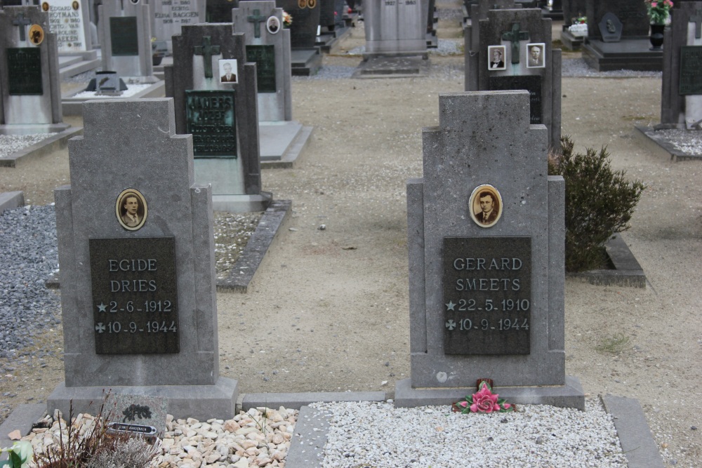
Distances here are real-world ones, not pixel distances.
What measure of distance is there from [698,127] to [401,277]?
24.3 ft

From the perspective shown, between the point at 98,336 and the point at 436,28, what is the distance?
28.2 metres

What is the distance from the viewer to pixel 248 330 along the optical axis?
279 inches

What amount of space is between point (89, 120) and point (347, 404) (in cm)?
209

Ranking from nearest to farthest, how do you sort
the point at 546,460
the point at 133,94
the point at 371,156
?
1. the point at 546,460
2. the point at 371,156
3. the point at 133,94

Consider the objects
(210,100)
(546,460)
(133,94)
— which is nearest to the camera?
(546,460)

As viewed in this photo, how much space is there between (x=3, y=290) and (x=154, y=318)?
2882 mm

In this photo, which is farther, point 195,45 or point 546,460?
point 195,45

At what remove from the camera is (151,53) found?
1977 cm

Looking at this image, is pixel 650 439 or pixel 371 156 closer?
pixel 650 439

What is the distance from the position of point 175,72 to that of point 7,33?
5.10 meters

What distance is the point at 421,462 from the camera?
4613mm

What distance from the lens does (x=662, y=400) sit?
5641 mm

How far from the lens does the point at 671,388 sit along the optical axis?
5828 millimetres

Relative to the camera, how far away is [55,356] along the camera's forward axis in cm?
660

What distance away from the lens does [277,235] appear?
9266 millimetres

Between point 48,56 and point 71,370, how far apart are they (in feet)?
31.8

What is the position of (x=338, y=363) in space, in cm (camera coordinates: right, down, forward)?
(-8, 86, 643)

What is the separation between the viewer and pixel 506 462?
4.59 m

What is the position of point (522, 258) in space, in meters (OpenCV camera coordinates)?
(0.93, 0.13, 5.23)

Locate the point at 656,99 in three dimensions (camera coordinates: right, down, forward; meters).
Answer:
(5.38, -2.38, 17.09)

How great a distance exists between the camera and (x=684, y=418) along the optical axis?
5.39m

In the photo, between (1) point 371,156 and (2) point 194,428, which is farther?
(1) point 371,156
